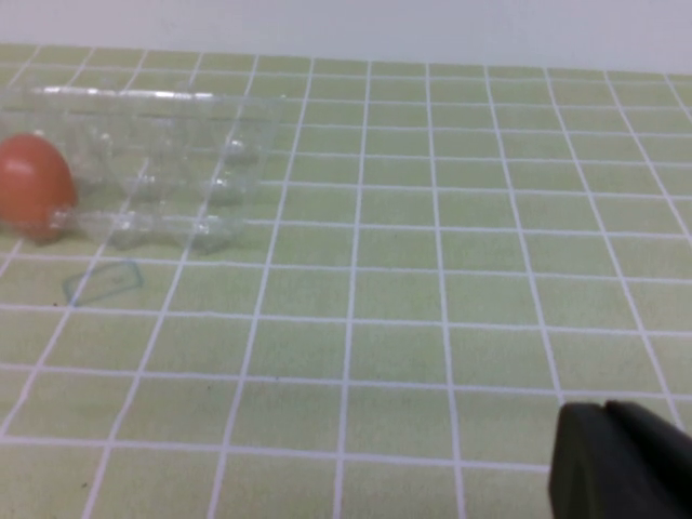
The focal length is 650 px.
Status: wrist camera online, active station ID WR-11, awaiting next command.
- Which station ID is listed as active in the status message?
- The active station ID is WR-11.
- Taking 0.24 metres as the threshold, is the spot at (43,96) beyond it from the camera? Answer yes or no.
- yes
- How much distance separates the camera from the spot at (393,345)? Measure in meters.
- about 0.33 metres
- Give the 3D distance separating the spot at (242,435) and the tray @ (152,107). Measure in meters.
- about 0.31 metres
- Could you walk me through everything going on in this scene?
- A green surface with a grid of white lines fills most of the view, with a clear plastic egg tray and a reddish-brown egg at the left. A small teal rectangular outline lies in front of the tray. Part of a dark gripper pokes in at the bottom right corner.
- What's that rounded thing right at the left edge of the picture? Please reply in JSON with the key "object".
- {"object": "reddish-brown egg"}
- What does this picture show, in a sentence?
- It shows a clear plastic egg tray and a reddish-brown egg on a green surface with white grid lines, with part of a dark gripper in the corner.
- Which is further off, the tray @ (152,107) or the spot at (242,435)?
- the tray @ (152,107)
